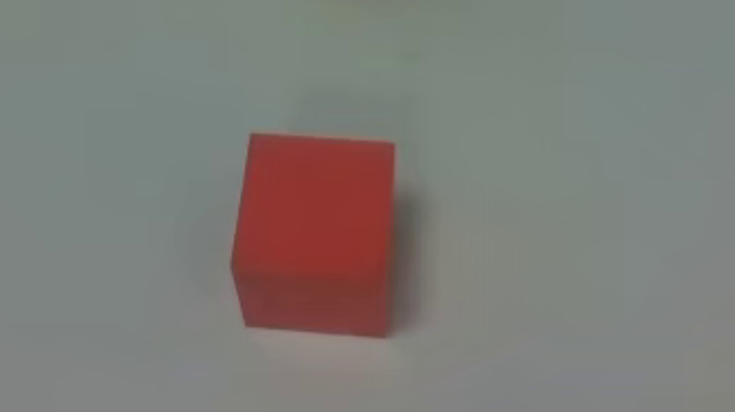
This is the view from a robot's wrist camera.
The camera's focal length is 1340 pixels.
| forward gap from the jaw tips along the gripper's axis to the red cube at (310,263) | 19.7 centimetres |
